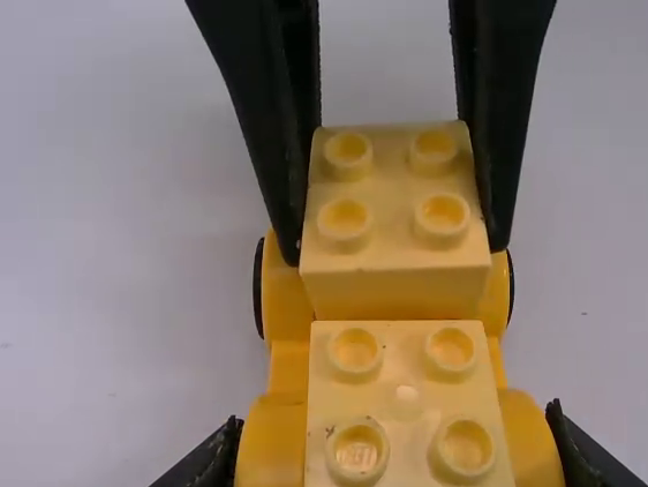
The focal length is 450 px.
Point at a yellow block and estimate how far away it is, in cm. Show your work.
Position in the image: (408, 470)
Opposite edges: (307, 437), (505, 437)
Size in pixels = 505 - 307 = 198 px
Actual size ≈ 3.1 cm
Distance = focal length * actual size / size in pixels = 450 * 3.1 / 198 = 7.0 cm
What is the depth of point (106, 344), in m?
0.124
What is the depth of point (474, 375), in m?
0.076
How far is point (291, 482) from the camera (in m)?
0.070
